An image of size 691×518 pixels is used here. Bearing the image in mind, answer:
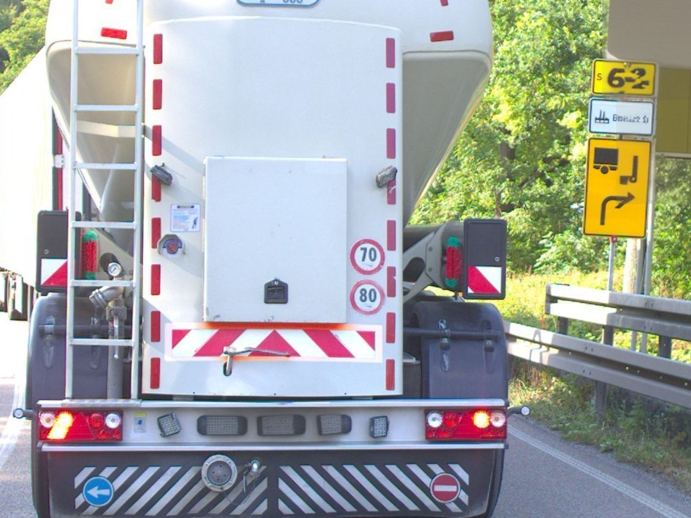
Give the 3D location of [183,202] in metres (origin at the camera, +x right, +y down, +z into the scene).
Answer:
(-0.83, -0.29, 10.75)

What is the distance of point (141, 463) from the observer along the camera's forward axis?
10729 millimetres

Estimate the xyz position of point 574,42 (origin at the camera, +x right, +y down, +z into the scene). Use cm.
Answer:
(301, -283, 2766)

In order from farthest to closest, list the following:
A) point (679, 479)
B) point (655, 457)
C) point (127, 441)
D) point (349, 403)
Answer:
1. point (655, 457)
2. point (679, 479)
3. point (349, 403)
4. point (127, 441)

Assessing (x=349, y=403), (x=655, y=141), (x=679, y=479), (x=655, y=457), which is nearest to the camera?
(x=349, y=403)

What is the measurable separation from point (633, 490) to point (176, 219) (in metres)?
3.89

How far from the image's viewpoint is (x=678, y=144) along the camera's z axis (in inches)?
839

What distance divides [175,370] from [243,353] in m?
0.36

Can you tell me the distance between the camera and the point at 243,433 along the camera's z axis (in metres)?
10.7

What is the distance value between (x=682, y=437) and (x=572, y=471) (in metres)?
1.05

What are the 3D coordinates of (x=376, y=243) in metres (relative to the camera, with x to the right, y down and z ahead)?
(0.16, -0.08, 10.91)

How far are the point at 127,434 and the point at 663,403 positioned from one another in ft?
23.1

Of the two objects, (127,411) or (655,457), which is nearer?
(127,411)

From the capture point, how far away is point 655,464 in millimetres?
14565

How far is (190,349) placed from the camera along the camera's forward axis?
1074 centimetres

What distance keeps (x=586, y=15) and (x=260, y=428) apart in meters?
17.7

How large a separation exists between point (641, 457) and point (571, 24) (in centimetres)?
1685

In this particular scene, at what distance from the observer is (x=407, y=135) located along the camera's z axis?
11.0m

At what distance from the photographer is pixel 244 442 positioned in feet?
35.2

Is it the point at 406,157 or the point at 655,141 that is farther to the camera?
the point at 655,141

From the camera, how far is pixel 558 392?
19595 millimetres

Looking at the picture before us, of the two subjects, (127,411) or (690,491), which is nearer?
(127,411)

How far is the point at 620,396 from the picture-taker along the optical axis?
57.1ft
